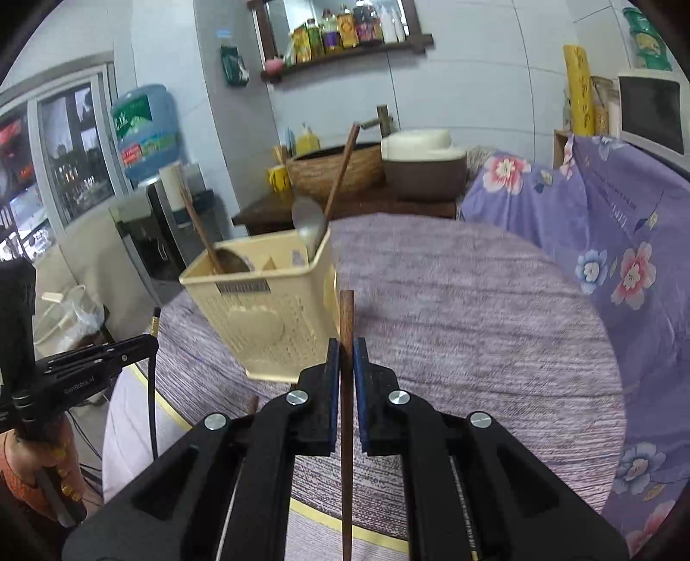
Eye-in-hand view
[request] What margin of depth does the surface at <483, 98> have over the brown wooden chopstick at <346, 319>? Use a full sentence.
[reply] The additional distance from the camera to the surface at <483, 98>, beyond the brown wooden chopstick at <346, 319>, is 64.2 centimeters.
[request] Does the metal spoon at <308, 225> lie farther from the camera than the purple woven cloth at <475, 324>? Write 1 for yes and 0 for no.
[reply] 0
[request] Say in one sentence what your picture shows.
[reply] A black gripper holds a thin wooden stick over a table with a cream utensil holder on it, in a tiled room.
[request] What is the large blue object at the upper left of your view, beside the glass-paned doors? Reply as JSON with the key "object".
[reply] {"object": "water cooler bottle"}
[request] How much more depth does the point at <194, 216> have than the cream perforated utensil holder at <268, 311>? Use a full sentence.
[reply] The difference in camera distance, the point at <194, 216> minus the cream perforated utensil holder at <268, 311>, is 3.4 centimeters.
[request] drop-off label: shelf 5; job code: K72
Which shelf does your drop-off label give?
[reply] The drop-off label gives shelf 5.
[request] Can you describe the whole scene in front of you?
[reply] I'm in a room with pale tiled walls, facing a rounded table covered in a grey wood-grain cloth, with a cream holder of utensils on it and a thin wooden stick between my gripper's jaws. Behind it are a woven basket, a lidded container and a wall shelf of bottles, with a purple floral cloth on the right. On the left, a hand holds another black gripper near the table.
